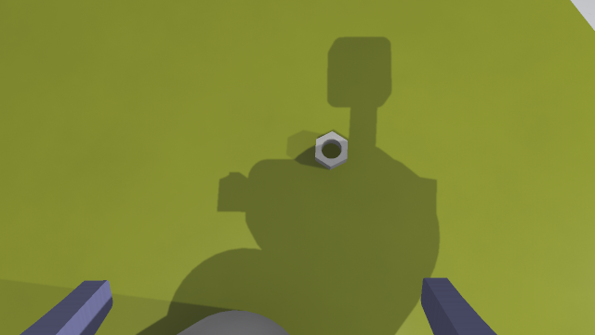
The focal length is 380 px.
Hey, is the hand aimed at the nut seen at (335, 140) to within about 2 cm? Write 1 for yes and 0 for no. 0
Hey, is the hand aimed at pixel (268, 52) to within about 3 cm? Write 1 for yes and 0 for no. 0
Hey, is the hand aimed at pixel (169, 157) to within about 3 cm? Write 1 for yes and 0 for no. 0
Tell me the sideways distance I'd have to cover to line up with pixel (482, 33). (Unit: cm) Right 12.9 cm.
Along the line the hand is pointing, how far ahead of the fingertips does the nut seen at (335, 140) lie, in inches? 5.5 in.
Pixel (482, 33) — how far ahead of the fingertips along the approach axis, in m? 0.177 m.
